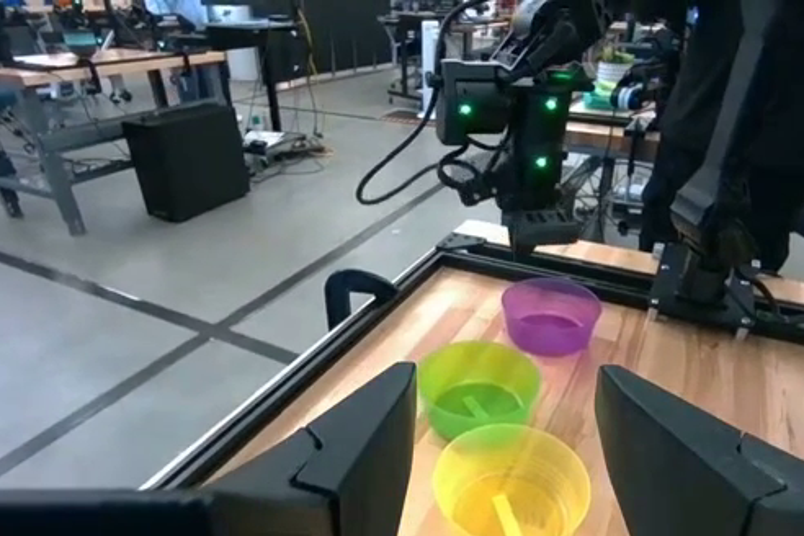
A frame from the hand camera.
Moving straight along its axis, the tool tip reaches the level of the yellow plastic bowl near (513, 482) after 27.0 cm.
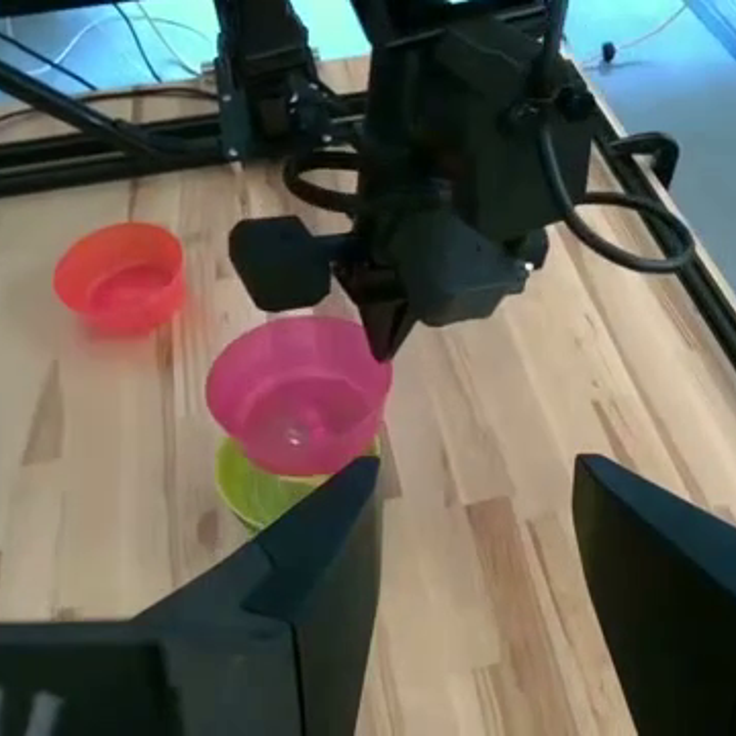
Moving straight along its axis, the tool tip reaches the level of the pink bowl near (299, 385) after 35.1 cm.
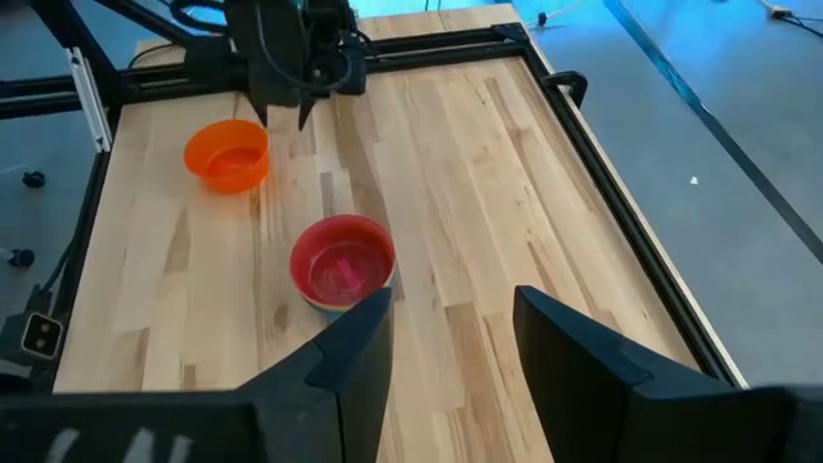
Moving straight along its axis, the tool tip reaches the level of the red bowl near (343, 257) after 37.7 cm.
